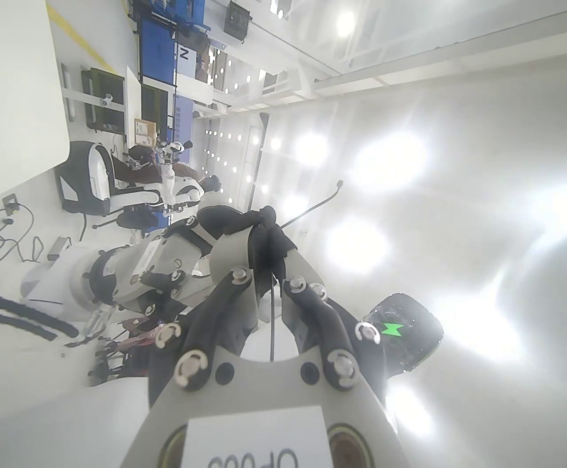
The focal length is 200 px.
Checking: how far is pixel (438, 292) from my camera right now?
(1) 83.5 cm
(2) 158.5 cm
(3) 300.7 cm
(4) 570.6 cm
3
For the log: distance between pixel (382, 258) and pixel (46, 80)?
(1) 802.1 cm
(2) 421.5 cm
2
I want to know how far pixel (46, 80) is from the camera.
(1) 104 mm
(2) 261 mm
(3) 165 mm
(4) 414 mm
4
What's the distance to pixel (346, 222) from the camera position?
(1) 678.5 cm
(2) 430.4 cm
2
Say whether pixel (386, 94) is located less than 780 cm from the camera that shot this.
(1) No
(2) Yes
2
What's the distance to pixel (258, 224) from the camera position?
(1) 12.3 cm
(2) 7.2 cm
1
